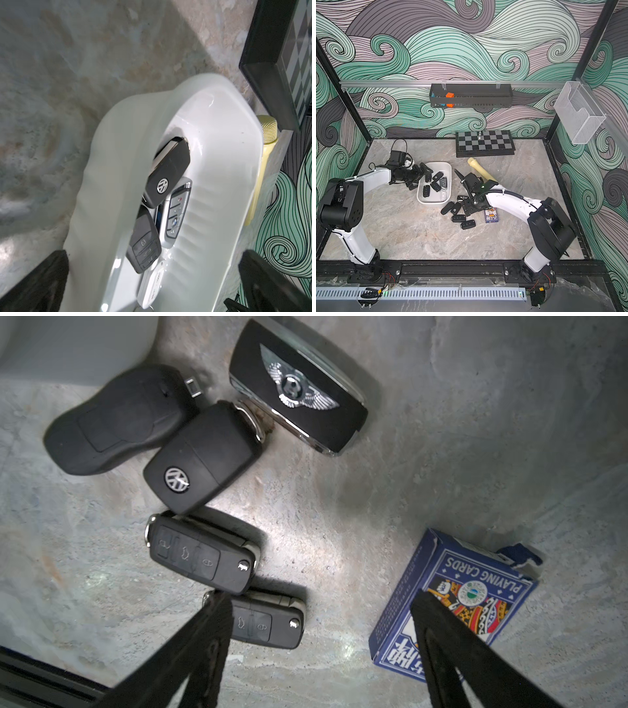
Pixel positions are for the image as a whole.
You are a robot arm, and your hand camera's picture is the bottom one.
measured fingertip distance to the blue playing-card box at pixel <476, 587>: 3.8 in
